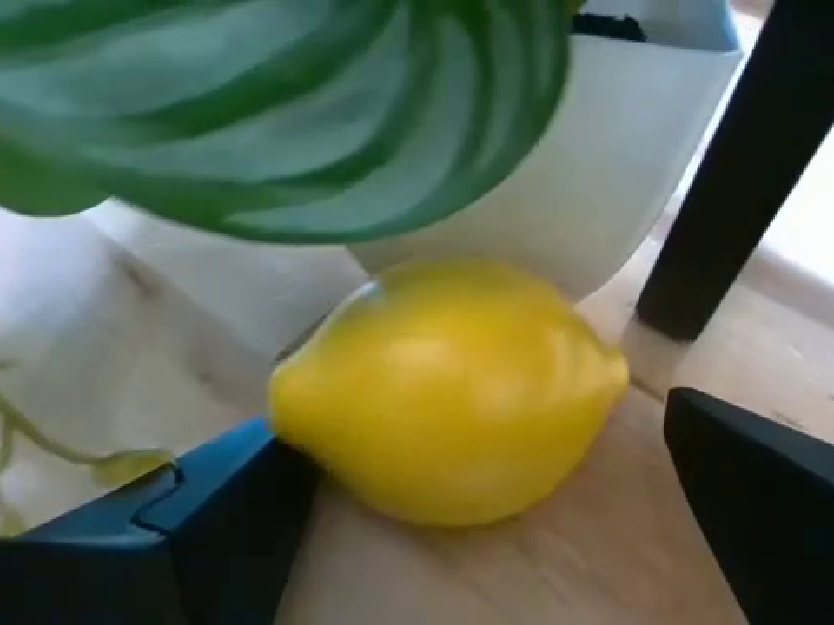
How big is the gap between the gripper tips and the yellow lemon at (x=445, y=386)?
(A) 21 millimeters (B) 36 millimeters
B
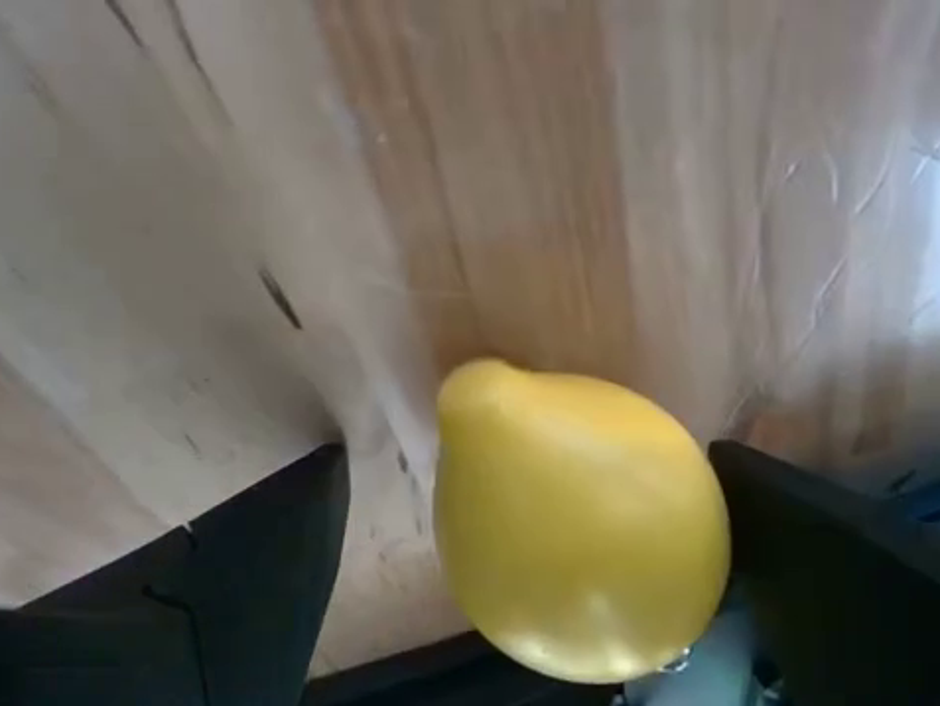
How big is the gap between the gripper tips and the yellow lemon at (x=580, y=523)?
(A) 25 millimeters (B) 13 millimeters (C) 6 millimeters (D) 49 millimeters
A
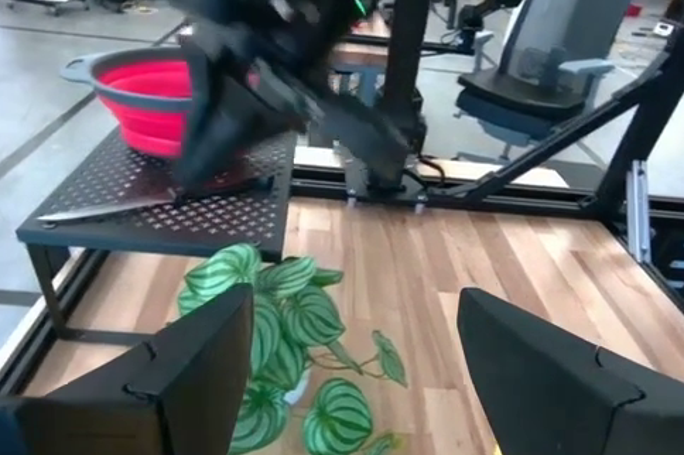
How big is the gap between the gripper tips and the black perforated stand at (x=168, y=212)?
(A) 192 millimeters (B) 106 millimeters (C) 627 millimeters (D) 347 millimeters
D
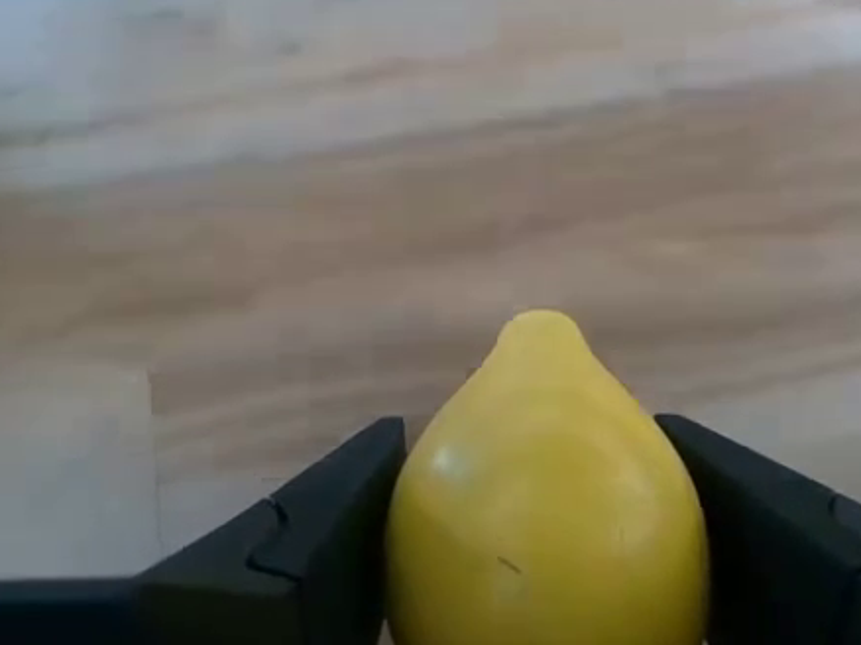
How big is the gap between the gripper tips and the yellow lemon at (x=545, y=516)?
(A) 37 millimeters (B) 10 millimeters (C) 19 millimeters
A
